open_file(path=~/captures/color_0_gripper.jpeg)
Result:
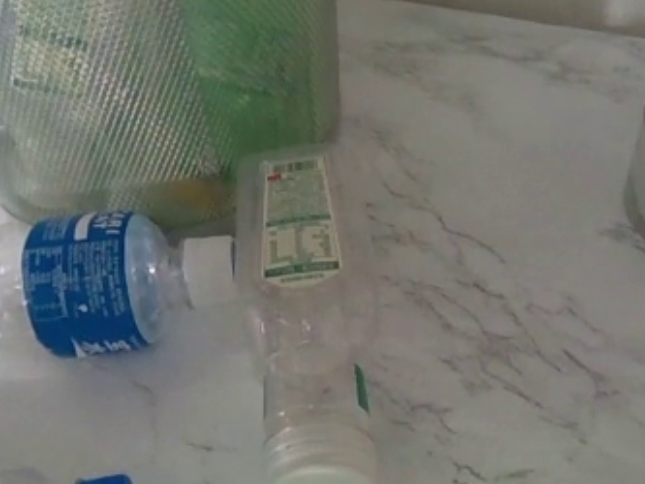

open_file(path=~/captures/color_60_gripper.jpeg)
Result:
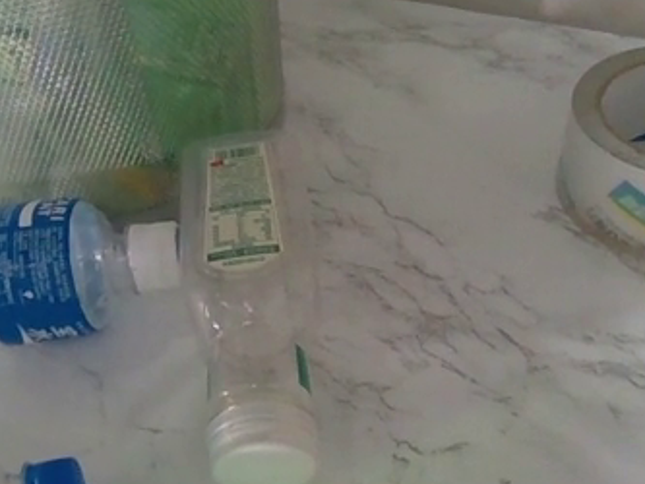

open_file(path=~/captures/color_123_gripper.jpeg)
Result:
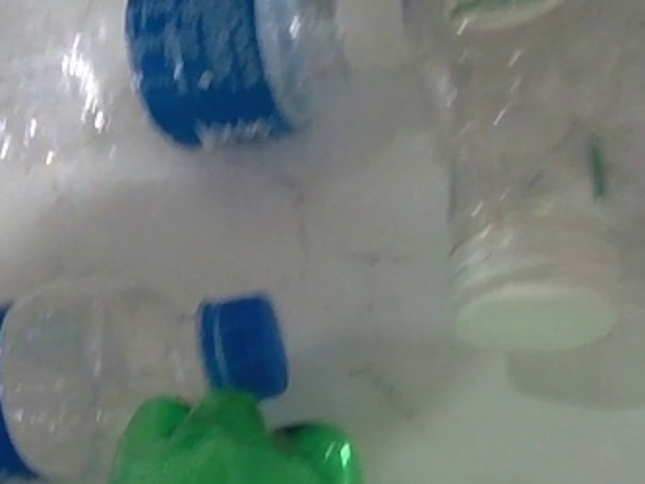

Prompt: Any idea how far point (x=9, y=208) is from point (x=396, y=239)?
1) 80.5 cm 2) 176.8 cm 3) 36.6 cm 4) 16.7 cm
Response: 4

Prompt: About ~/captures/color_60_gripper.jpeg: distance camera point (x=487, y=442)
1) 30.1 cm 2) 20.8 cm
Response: 1

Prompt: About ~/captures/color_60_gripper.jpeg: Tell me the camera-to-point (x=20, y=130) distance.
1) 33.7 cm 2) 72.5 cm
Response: 1

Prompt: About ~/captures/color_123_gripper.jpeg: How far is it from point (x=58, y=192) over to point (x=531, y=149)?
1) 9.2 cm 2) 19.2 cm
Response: 2

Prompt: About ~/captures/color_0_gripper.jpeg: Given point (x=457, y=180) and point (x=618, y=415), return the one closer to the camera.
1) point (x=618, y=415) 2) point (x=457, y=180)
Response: 1

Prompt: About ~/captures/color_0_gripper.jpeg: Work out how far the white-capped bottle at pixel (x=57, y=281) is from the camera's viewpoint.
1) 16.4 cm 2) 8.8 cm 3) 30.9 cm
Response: 3

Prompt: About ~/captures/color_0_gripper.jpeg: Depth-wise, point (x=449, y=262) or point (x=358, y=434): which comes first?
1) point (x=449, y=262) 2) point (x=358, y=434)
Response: 2

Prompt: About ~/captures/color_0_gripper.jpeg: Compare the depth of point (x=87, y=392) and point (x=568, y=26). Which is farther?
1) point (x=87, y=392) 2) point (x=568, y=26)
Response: 2

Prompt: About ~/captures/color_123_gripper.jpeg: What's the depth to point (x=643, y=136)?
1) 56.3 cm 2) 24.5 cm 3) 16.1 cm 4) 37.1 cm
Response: 2

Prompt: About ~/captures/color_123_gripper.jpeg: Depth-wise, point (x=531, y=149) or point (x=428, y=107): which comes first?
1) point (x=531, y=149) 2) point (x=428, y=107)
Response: 1

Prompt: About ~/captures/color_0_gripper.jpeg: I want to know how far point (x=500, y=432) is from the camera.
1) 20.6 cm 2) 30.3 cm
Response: 2

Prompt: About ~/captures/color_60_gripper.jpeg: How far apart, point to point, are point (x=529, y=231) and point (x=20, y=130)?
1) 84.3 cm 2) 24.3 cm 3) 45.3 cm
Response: 2

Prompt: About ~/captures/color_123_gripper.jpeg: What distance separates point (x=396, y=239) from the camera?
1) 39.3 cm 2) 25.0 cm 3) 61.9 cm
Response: 2

